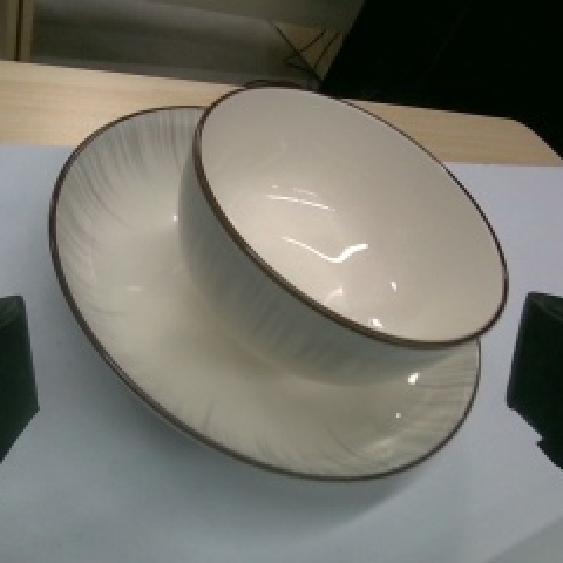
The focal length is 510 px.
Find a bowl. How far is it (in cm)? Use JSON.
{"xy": [324, 198], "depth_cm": 21.1}
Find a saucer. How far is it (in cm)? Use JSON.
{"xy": [306, 428], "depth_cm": 18.5}
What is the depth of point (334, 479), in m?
0.149
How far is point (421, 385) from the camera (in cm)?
20.0
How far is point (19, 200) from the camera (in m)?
0.211
